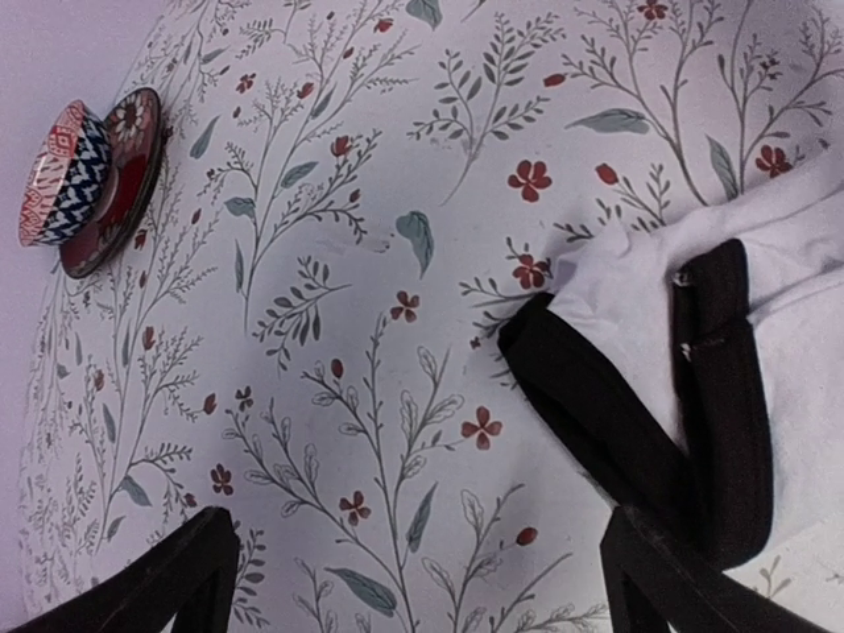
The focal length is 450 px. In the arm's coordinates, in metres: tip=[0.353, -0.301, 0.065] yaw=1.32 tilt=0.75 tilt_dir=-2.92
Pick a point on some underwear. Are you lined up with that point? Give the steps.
Underwear: at (791, 317)
Spot straight below the gripper: (488, 490)
Gap right in the picture ≈ 0.099 m
Gap up in the picture ≈ 0.048 m
Picture right, in the arm's axes = (cos(yaw), sin(yaw)) = (cos(1.32), sin(1.32)) = (0.248, 0.969)
Picture up, in the arm's axes = (-sin(yaw), cos(yaw)) = (-0.969, 0.248)
Move = gap right × picture right + gap up × picture up = 0.099 × (0.248, 0.969) + 0.048 × (-0.969, 0.248) = (-0.022, 0.108) m
Target = tip + move = (0.353, -0.301) + (-0.022, 0.108) = (0.331, -0.193) m
Distance to move = √((-0.022)² + 0.108²) = 0.110 m
Lined up (within 0.02 m)? 0.110 ≥ 0.02, so no
